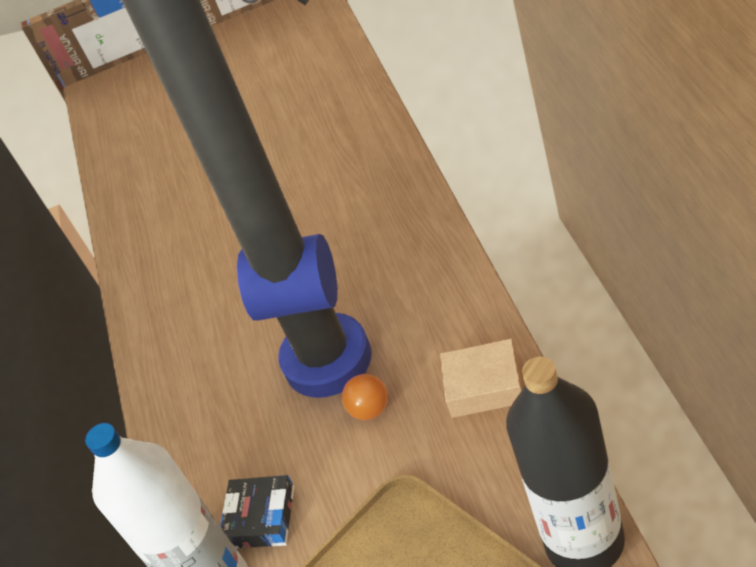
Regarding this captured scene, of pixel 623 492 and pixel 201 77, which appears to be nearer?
pixel 201 77

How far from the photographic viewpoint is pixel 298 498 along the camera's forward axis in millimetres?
1408

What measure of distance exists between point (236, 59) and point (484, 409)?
92.5 cm

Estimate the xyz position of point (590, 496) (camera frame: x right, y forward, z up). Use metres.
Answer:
(0.207, 1.138, -0.208)

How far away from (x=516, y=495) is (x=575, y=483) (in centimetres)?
22.7

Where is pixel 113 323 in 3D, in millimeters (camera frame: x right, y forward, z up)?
(-384, 1696, -58)

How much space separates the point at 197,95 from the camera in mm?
1181

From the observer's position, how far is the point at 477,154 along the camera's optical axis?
9.854ft

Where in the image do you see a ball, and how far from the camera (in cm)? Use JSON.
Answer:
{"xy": [365, 397], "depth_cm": 142.0}

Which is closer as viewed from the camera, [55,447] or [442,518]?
[442,518]

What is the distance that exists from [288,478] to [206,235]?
1.649 ft

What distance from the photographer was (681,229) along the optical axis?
1.84 meters

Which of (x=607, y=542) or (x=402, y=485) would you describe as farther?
(x=402, y=485)

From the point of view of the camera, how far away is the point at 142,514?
1.17 meters

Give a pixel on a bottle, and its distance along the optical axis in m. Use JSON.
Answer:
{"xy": [155, 505], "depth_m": 1.168}

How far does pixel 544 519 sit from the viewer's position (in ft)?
3.87

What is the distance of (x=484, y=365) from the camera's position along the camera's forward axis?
1.42 metres

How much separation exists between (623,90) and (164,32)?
3.061ft

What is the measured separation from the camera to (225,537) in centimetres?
130.4
